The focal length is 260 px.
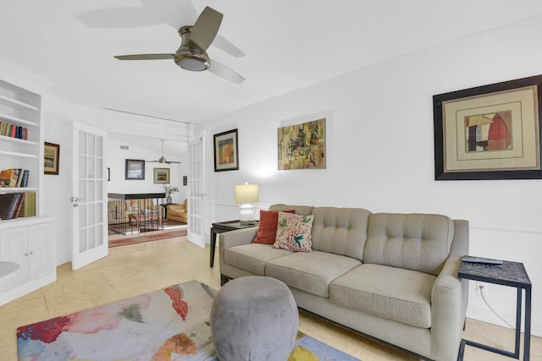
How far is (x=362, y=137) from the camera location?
2.95 metres

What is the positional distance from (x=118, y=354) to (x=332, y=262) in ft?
5.63

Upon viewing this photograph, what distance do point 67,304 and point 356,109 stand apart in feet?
12.1

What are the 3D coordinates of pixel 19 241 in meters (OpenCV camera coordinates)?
(-2.74, 0.67, 2.81)

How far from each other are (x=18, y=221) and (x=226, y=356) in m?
2.89

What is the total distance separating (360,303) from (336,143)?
1.92m

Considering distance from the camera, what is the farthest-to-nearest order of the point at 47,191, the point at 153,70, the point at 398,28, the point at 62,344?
the point at 47,191
the point at 153,70
the point at 398,28
the point at 62,344

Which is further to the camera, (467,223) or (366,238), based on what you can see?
(366,238)

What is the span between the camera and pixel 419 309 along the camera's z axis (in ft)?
5.15

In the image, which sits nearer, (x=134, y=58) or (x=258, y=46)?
(x=134, y=58)

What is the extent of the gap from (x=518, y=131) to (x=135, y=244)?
5.84 meters

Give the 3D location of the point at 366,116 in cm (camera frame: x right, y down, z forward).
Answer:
(108, -73, 292)

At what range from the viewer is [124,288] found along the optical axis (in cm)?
294

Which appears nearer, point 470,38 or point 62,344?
point 62,344

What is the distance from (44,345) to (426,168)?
11.4 ft

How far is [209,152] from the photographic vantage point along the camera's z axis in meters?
5.16

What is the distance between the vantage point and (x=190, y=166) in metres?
5.43

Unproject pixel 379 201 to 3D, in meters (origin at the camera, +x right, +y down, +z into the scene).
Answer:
(1.19, 0.23, 2.81)

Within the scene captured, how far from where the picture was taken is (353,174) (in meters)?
3.02

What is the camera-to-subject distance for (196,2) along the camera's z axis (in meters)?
1.85

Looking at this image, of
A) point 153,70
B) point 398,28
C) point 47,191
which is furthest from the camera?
point 47,191

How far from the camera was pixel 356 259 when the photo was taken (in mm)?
2408

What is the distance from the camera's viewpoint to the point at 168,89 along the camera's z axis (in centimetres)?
353
